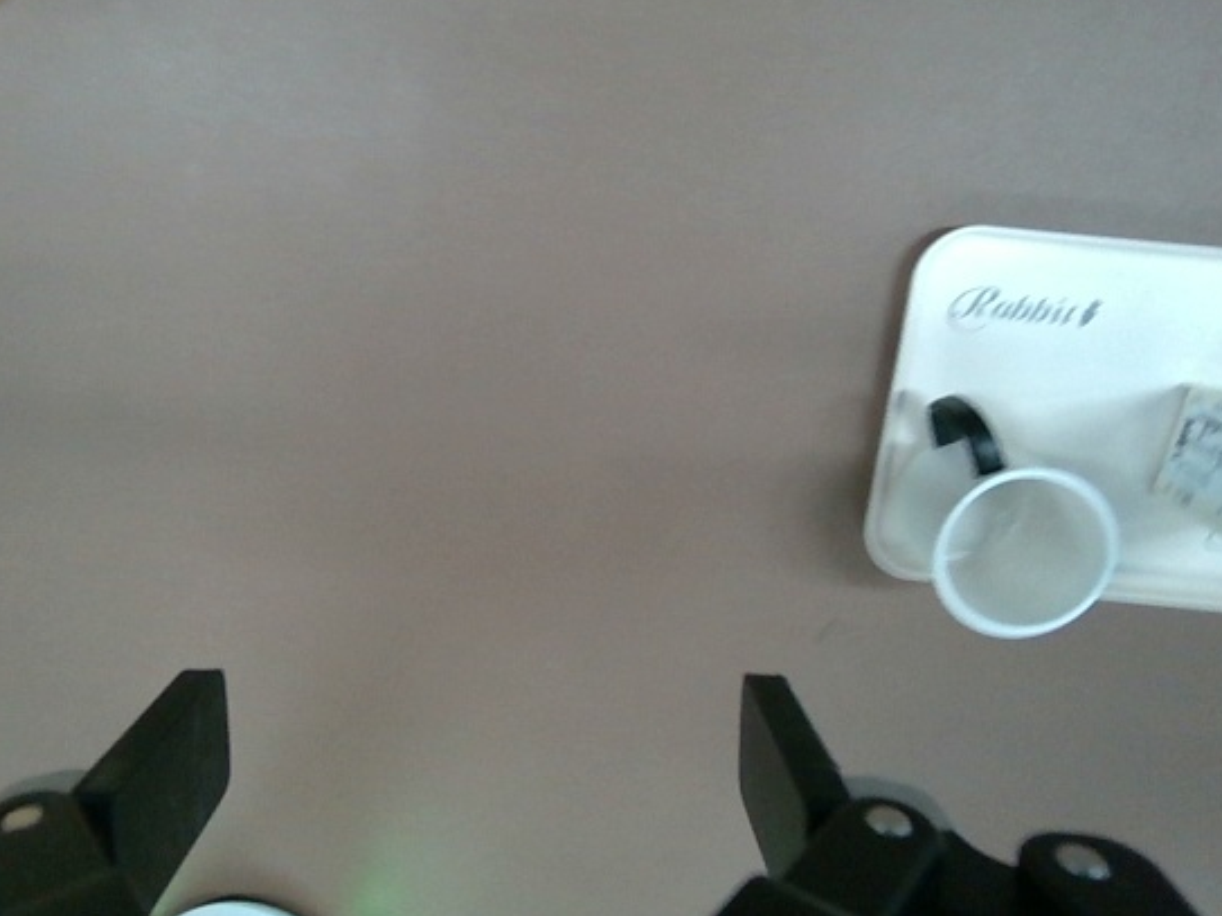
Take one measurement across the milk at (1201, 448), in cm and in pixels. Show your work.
Physical size ≈ 8.1 cm
Endpoints: (1201, 388), (1201, 521)
Apparent size = 521 - 388 = 133 px
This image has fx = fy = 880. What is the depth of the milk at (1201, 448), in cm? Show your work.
Distance = focal length · physical size / apparent size = 880 · 8.1 / 133 = 53.6 cm
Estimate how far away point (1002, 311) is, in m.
0.520
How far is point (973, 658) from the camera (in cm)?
57.4
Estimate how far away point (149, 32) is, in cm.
51.0
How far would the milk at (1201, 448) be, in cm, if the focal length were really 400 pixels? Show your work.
Distance = focal length · physical size / apparent size = 400 · 8.1 / 133 = 24.4 cm
